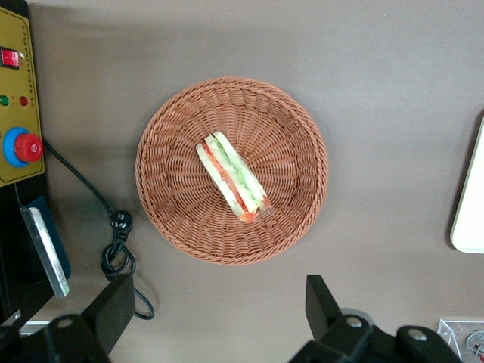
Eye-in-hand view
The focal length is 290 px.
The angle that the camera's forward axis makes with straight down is 14 deg.
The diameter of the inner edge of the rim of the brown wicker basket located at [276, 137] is 27.5 cm.
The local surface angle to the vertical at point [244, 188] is 65 deg.
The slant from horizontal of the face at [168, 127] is 59 deg.
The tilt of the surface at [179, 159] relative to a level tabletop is 4 deg.
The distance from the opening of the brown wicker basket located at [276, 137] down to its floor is 4.1 cm.
